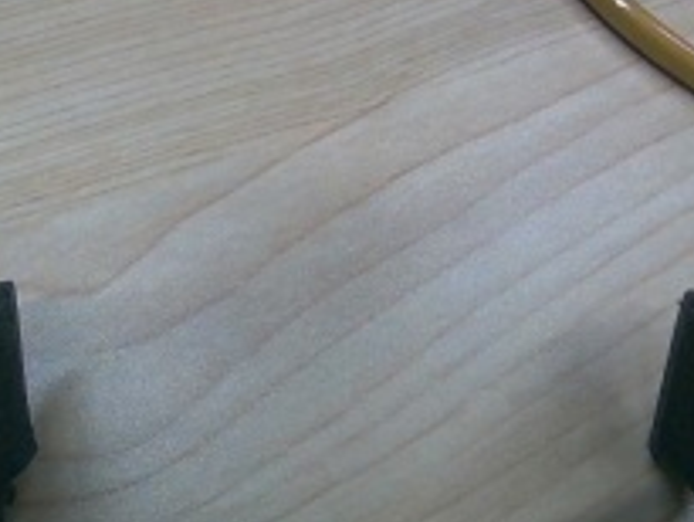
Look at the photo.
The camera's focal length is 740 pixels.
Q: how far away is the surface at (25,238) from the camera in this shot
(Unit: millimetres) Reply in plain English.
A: The camera is separated from the surface at (25,238) by 112 mm.
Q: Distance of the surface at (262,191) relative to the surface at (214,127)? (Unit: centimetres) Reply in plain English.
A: The actual distance between the surface at (214,127) and the surface at (262,191) is close to 1.5 cm.
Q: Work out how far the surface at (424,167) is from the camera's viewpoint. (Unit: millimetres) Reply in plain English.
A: In camera coordinates, the surface at (424,167) has a depth of 125 mm.
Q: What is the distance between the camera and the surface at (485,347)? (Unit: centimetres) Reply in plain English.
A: The camera is separated from the surface at (485,347) by 11.0 cm.
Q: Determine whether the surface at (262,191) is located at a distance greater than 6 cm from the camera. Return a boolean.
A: true
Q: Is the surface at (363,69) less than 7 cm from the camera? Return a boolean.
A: false
